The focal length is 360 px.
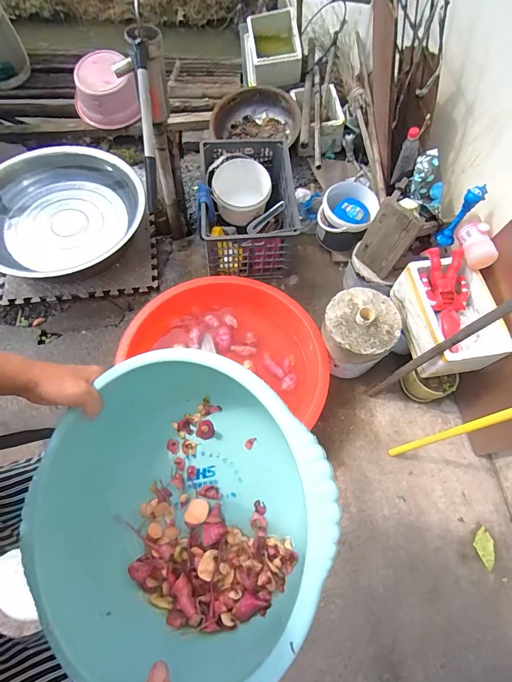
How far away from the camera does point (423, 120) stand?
1.103 metres

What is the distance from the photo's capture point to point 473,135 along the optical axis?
1.072 meters

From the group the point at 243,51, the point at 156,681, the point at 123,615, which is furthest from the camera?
the point at 243,51

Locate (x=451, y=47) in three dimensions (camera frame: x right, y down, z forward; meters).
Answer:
(0.590, -0.887, 1.080)

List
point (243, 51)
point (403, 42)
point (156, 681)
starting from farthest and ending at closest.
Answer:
1. point (243, 51)
2. point (403, 42)
3. point (156, 681)

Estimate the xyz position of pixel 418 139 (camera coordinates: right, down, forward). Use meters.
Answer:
(0.517, -0.640, 1.135)

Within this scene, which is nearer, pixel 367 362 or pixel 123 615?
pixel 123 615

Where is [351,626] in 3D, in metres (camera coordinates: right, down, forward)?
(0.273, 0.820, 1.027)

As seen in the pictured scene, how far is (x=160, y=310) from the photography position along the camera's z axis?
4.125 ft

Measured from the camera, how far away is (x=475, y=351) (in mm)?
1006

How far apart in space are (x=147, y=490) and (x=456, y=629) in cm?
109.0

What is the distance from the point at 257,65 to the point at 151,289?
1.043 meters

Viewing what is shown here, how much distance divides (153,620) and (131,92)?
1689 millimetres

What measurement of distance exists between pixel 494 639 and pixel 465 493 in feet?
1.269

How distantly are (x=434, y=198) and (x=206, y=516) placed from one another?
3.773 ft

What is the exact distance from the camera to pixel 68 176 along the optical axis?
4.309ft

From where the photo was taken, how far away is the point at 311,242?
1576 mm

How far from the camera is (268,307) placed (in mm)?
1326

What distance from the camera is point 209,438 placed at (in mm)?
524

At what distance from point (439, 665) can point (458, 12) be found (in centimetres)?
185.1

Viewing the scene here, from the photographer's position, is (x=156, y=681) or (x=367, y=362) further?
(x=367, y=362)

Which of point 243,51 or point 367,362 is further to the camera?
point 243,51

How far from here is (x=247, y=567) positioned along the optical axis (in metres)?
0.445
